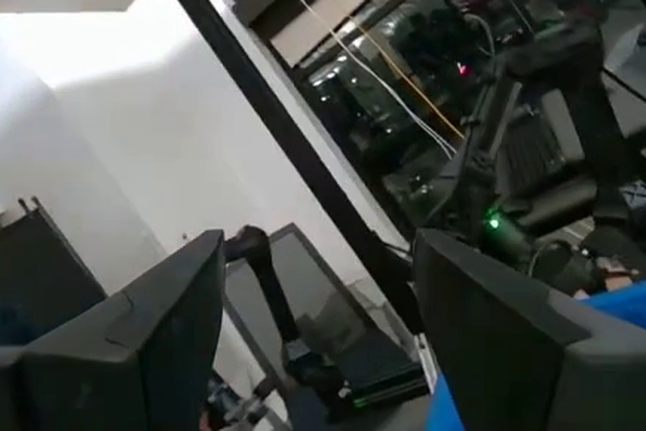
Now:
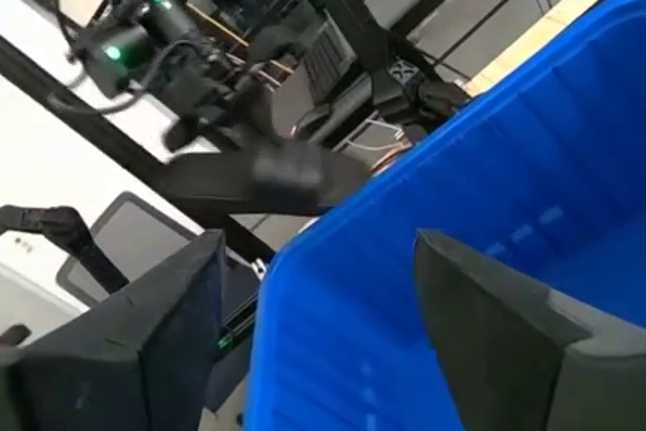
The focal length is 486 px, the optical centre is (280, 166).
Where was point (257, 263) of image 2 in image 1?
[420, 338]
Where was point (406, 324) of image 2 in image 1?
out of view
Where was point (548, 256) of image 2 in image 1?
out of view
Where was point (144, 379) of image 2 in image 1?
on the gripper
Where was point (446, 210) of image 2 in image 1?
out of view
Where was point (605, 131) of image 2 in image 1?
out of view
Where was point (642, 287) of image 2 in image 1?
out of view
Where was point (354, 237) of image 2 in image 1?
hidden
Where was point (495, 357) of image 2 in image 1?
on the gripper
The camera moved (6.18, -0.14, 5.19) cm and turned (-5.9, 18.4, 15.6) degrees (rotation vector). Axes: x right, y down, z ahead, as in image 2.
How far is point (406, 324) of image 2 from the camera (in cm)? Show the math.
Match in image 1: out of view, so can't triangulate
Depth ~ 56.4 cm
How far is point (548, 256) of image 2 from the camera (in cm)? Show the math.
Match in image 1: out of view, so can't triangulate
Depth ~ 49.8 cm
